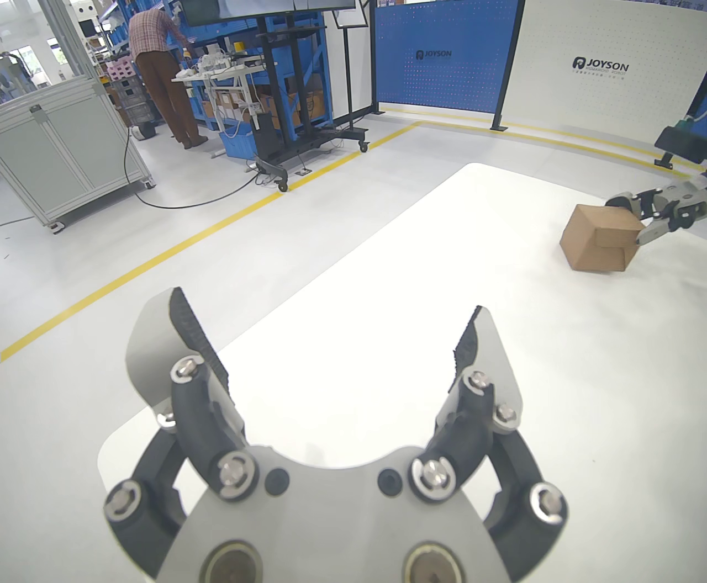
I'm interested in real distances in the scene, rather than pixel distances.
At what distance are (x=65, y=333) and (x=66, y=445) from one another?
651mm

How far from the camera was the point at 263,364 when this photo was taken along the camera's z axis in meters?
0.35

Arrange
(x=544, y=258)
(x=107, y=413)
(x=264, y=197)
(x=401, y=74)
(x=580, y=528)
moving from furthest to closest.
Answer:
(x=401, y=74)
(x=264, y=197)
(x=107, y=413)
(x=544, y=258)
(x=580, y=528)

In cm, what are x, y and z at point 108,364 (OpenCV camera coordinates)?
(-100.8, 29.7, 111.3)

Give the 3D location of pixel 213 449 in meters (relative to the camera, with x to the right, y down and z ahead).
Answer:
(-0.032, 0.040, 0.067)

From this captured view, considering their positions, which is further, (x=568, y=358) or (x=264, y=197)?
(x=264, y=197)

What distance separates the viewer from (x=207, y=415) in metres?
0.07

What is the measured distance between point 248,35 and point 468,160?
237.4 centimetres

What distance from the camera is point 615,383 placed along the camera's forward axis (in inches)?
12.06

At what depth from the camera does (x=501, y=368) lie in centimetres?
9.0

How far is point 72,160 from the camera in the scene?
1.98 meters

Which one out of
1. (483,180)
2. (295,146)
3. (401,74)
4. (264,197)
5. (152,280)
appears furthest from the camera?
(401,74)

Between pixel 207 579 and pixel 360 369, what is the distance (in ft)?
1.00

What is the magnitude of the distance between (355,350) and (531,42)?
3.17 metres

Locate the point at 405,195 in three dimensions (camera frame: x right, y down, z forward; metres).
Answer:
(0.475, -0.711, 1.856)

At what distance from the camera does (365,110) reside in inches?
129.37

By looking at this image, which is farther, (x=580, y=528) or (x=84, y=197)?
(x=84, y=197)

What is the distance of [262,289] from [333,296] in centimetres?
99.1

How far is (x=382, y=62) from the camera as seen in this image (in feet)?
9.60

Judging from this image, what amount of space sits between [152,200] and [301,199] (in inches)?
54.43

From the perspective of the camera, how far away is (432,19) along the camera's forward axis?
7.724 feet

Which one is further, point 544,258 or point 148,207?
point 148,207

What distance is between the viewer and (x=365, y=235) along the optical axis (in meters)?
1.57
